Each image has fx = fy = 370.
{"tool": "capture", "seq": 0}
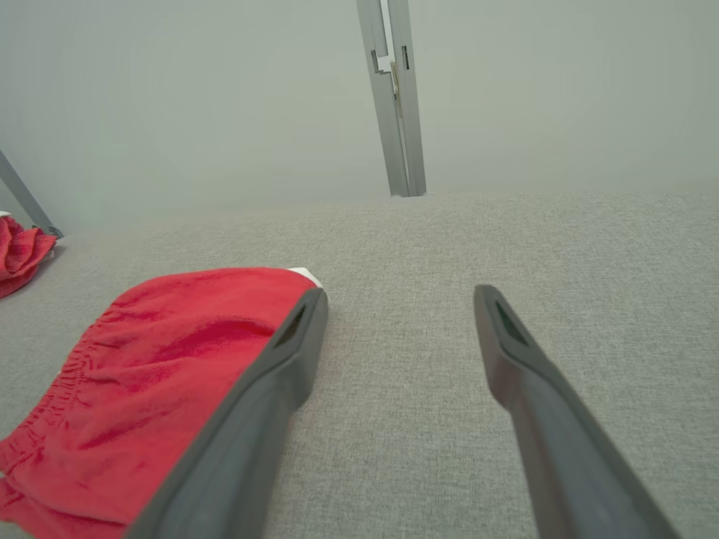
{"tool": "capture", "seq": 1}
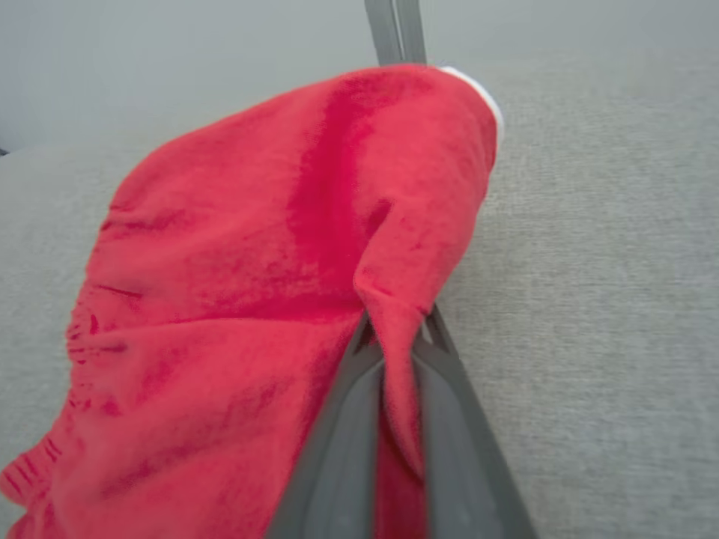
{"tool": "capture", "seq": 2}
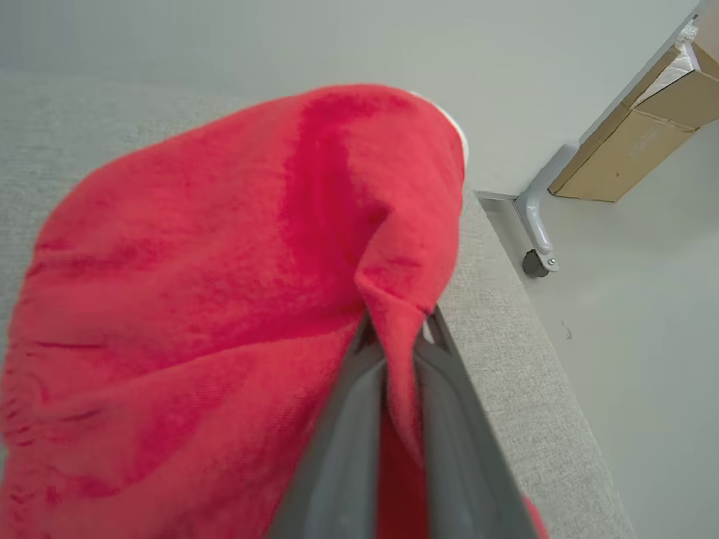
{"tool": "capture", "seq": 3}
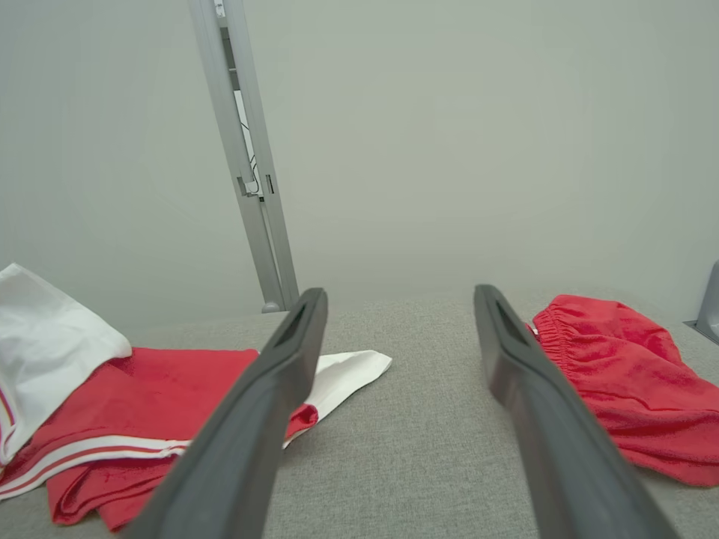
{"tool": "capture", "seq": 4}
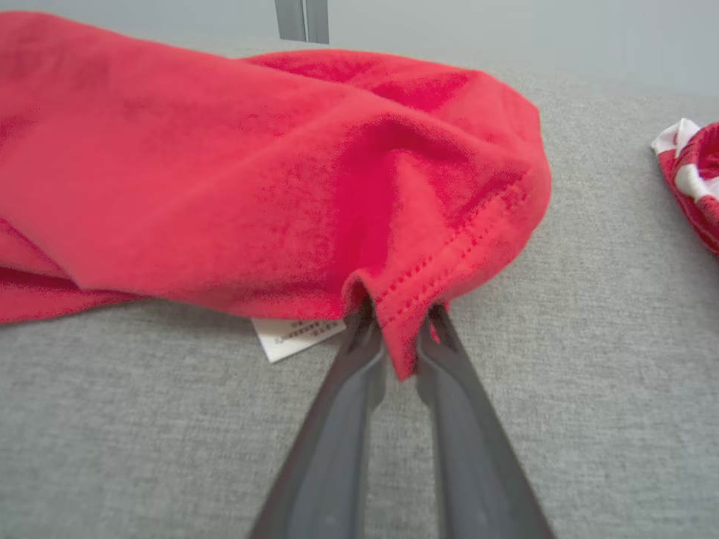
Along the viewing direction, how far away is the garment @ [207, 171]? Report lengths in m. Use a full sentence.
From where the picture was taken, the garment @ [207, 171] is about 0.12 m away.

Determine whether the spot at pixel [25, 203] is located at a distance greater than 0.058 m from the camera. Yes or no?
yes

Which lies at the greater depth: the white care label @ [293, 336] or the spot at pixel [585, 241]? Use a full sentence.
Between the white care label @ [293, 336] and the spot at pixel [585, 241], the greater distance from the camera belongs to the spot at pixel [585, 241].

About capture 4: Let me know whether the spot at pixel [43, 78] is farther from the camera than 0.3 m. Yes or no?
no

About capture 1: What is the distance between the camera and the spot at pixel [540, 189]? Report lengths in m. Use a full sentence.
The distance from the camera to the spot at pixel [540, 189] is 0.17 m.

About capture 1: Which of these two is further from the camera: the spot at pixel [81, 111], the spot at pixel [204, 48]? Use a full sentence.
Of the spot at pixel [81, 111] and the spot at pixel [204, 48], the more distant from the viewpoint is the spot at pixel [81, 111].

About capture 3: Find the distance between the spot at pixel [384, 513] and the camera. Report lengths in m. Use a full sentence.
Seen from the camera, the spot at pixel [384, 513] lies at a depth of 0.22 m.

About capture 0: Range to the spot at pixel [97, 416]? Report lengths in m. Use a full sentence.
The z-distance from the camera to the spot at pixel [97, 416] is 0.19 m.

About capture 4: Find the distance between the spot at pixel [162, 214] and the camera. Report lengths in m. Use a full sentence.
Seen from the camera, the spot at pixel [162, 214] lies at a depth of 0.11 m.

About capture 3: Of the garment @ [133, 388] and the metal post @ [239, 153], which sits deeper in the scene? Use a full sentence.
Between the garment @ [133, 388] and the metal post @ [239, 153], the object deeper in the scene is the metal post.

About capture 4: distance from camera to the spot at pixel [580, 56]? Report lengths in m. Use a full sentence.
The distance between the lens and the spot at pixel [580, 56] is 0.50 m.

